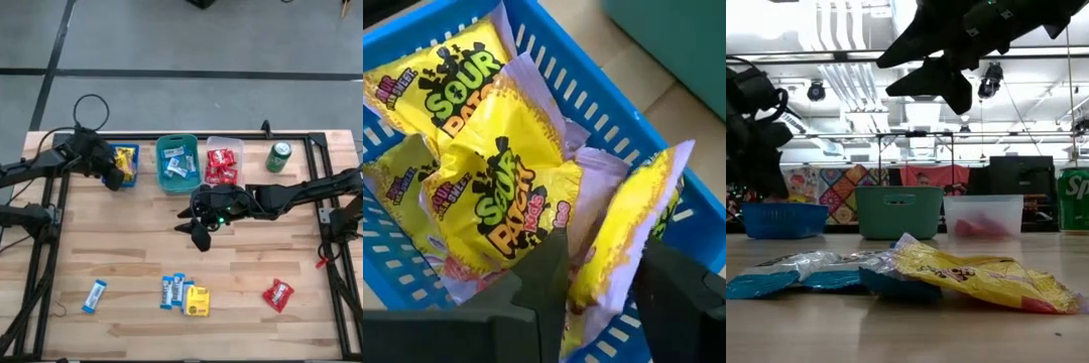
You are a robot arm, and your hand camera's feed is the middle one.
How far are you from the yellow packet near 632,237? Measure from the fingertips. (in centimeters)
2.3
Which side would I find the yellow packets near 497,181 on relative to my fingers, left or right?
left
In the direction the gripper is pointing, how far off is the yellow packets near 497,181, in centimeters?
0.5
